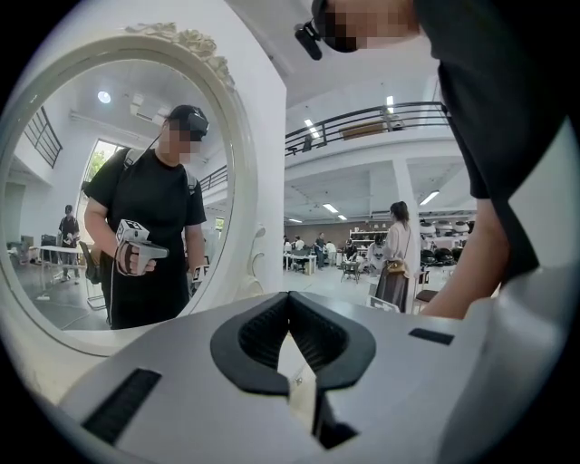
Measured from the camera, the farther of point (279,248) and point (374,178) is point (374,178).
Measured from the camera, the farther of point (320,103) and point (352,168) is point (320,103).
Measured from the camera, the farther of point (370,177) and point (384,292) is point (370,177).
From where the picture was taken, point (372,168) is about two hundred eleven centimetres away.
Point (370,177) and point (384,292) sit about two hundred thirty centimetres from each other.
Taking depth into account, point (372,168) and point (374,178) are forty-eight centimetres apart.
